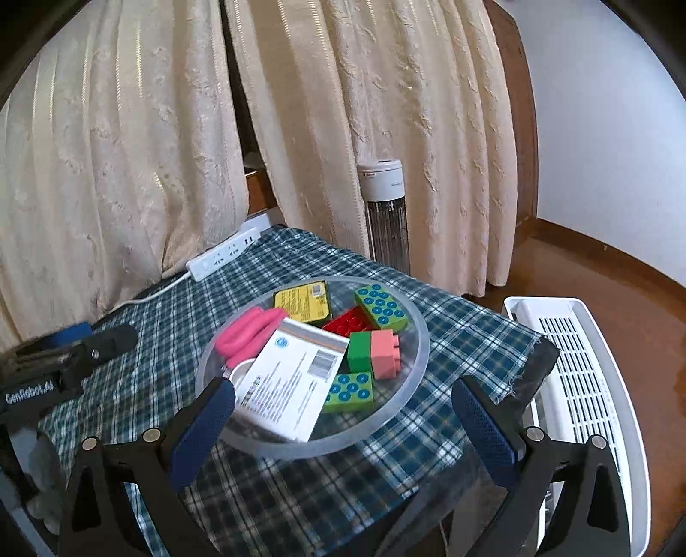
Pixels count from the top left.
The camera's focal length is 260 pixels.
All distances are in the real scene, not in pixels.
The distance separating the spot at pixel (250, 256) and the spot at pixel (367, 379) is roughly 42.6 cm.
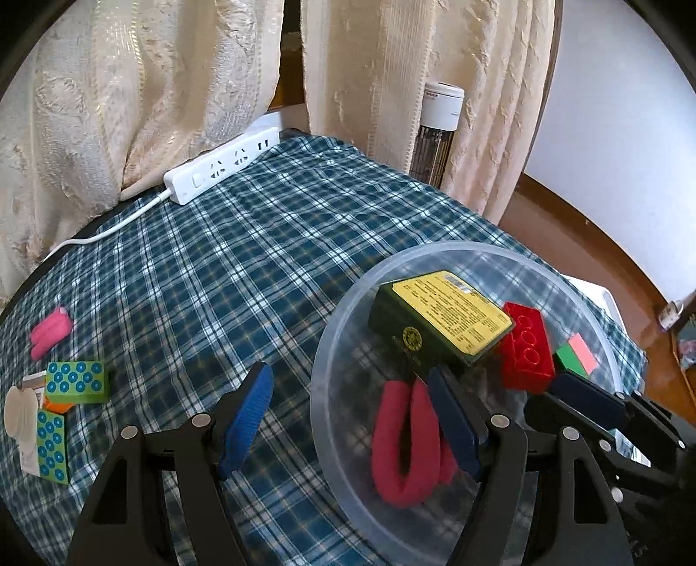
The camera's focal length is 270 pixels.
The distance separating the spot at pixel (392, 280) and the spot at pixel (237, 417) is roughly 12.4 cm.
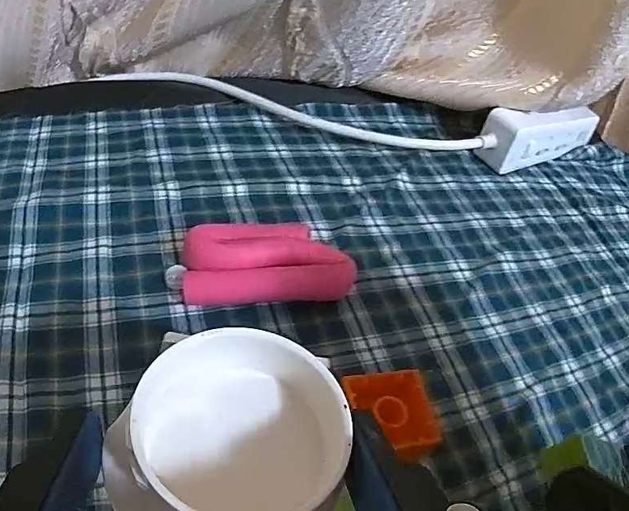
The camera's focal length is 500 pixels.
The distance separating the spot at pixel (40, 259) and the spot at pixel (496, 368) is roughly 22.7 cm.
